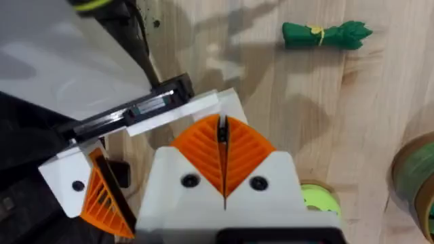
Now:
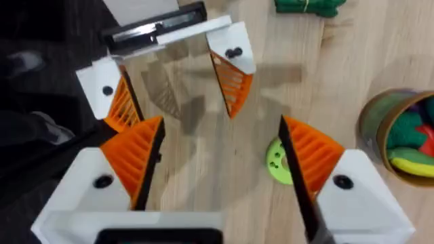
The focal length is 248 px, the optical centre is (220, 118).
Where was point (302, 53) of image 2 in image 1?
[318, 92]
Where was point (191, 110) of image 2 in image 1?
hidden
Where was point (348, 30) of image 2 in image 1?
[375, 63]
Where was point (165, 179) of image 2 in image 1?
hidden
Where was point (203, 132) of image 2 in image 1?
hidden
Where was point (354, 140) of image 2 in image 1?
[386, 190]
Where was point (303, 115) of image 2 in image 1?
[322, 162]
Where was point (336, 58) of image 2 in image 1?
[361, 97]
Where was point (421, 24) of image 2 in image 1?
out of view
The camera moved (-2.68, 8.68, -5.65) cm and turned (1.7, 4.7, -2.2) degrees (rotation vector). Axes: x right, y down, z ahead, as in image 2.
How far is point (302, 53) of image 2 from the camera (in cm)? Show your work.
In image 1: (318, 92)
Lens distortion: small
Without the rotation = (318, 92) rotated by (-1.7, -4.7, 2.2) degrees = (296, 103)
Shift in y = 103 - 53 = 50 px
Pixels from centre = 103 - 118 = -15 px
Depth = (focal length * move down - pixels from centre * move ahead) / shift = (248 * 8.68 - (-15) * (-5.65)) / 50 = (2152.64 - 84.75) / 50 = 2067.89 / 50 = 41.4 cm
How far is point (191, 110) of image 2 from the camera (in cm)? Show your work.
In image 1: hidden, so can't triangulate
Depth: about 44.8 cm
